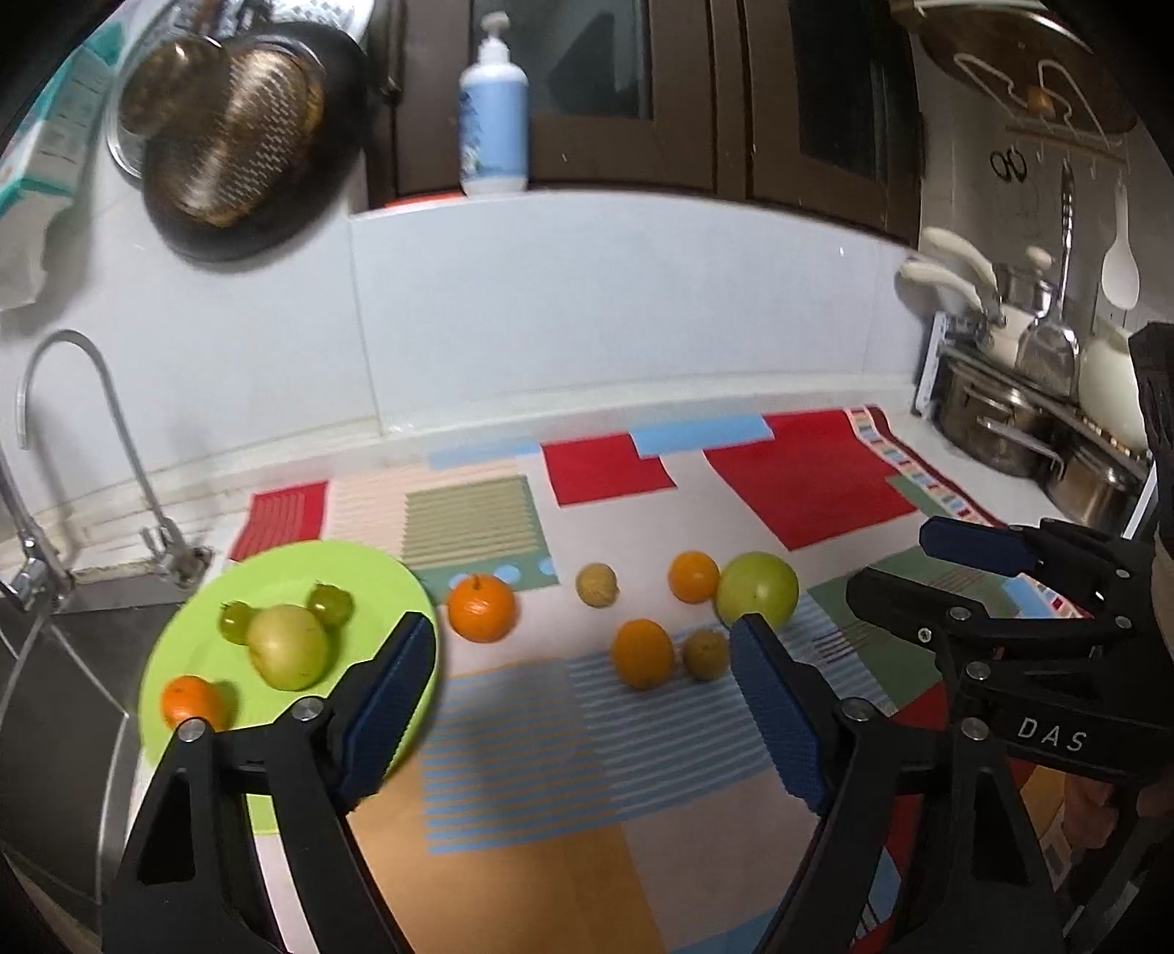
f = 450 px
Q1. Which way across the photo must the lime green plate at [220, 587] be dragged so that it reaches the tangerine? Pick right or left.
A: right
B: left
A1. A

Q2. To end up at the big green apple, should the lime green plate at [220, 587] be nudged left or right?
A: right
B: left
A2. A

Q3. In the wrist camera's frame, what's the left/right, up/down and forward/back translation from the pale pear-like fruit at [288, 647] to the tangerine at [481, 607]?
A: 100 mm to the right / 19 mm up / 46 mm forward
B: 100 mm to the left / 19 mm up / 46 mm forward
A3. A

